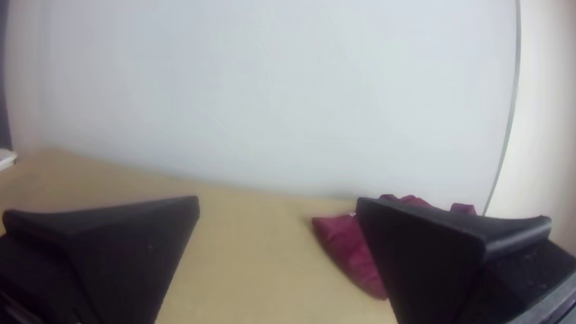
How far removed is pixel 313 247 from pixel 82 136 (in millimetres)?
920

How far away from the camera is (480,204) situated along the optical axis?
662 mm

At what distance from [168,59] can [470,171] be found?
3.030 feet

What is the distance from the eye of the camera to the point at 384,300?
0.305 meters

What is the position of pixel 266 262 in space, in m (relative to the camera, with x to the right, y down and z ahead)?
(-0.032, 0.155, 0.380)

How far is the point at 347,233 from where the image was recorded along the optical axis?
0.422 meters

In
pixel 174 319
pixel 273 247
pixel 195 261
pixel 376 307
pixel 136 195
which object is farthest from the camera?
pixel 136 195

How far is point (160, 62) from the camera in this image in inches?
24.99

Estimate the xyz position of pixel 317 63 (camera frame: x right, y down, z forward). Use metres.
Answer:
(0.072, -0.234, 0.592)

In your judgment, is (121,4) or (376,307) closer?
(376,307)

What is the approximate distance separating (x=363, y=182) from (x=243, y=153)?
333 millimetres

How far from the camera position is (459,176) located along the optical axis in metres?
0.641

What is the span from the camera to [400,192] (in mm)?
680

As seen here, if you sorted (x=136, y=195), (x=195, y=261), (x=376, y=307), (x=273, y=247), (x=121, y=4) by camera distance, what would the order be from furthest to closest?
1. (x=121, y=4)
2. (x=136, y=195)
3. (x=273, y=247)
4. (x=195, y=261)
5. (x=376, y=307)

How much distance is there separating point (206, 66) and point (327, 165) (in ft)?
1.344

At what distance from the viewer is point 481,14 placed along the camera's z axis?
475 mm

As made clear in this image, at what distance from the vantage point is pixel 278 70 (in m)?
0.609

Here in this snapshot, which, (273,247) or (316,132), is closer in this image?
(273,247)

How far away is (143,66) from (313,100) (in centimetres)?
50.2

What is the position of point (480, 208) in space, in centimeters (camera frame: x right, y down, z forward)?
(61.9, 16.7, 66.7)

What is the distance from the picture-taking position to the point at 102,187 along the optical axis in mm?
512

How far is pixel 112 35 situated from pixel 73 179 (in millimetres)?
466

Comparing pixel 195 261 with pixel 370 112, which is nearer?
pixel 195 261
